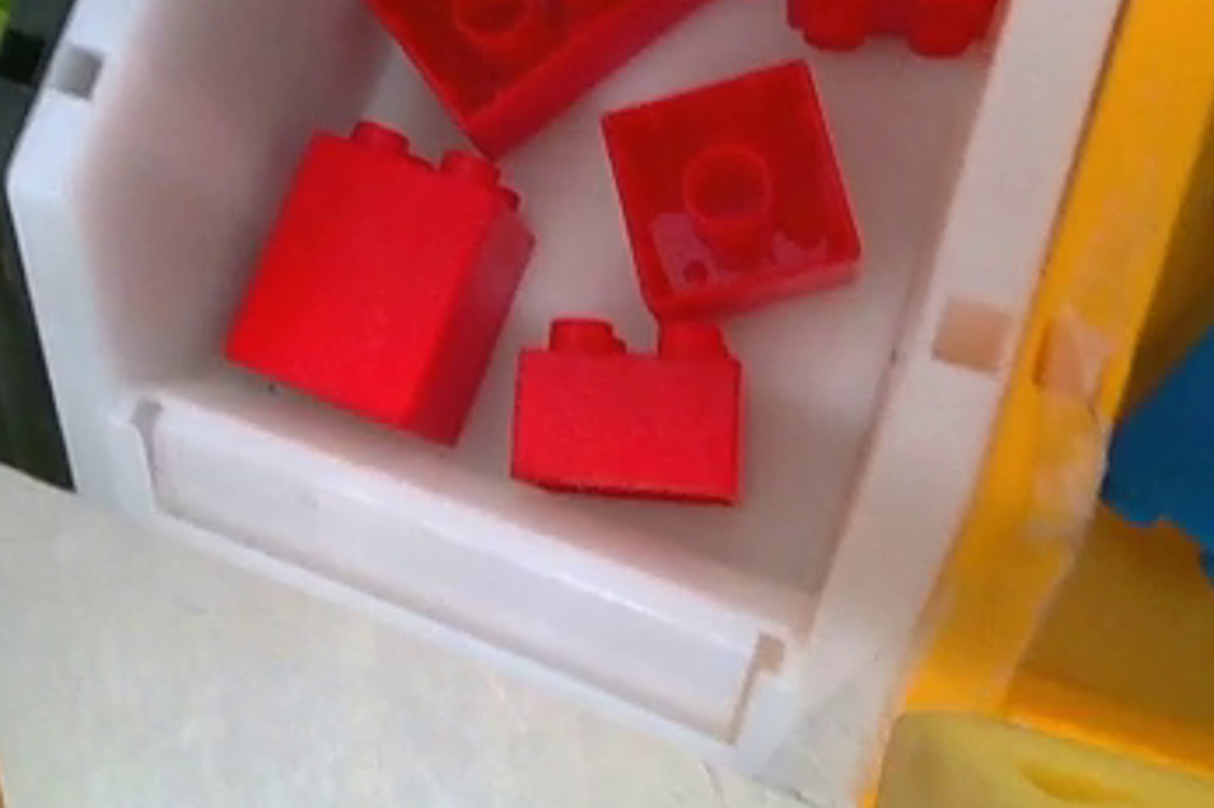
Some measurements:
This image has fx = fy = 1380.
Prompt: Is the red lego at (379, 295) too broad to fit between fingers with a 0.67 inches opening?
Options: No | Yes
Response: Yes

Prompt: Does the red lego at (379, 295) have to move left or right to be centred horizontally in the picture?
Options: left | right
Response: right

